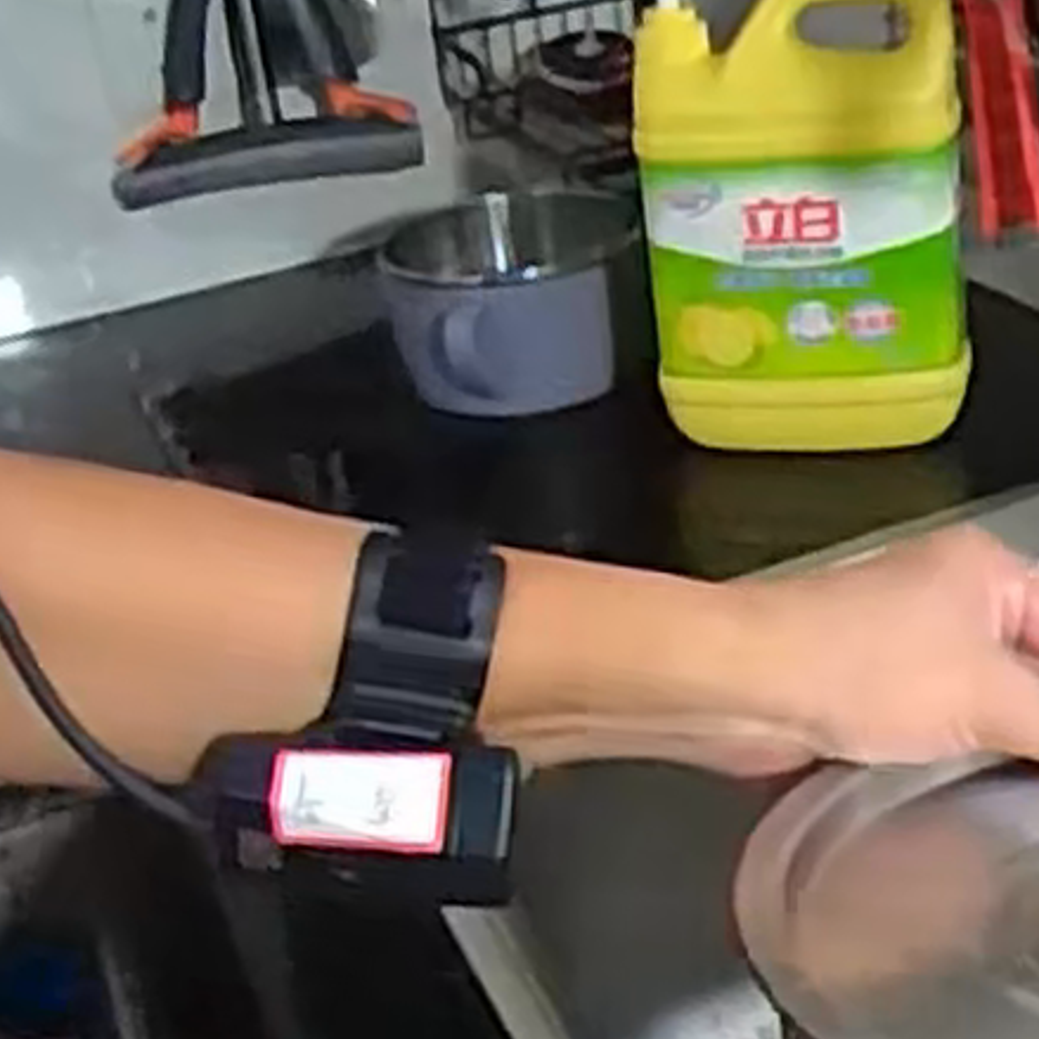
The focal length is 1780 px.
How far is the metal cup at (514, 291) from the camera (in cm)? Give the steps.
Edge pixels: (382, 301), (646, 301)
Actual size: about 14.6 cm
Size in the image = 646 - 382 = 264 px
Distance = focal length * actual size / size in the image = 1780 * 14.6 / 264 = 98.4 cm
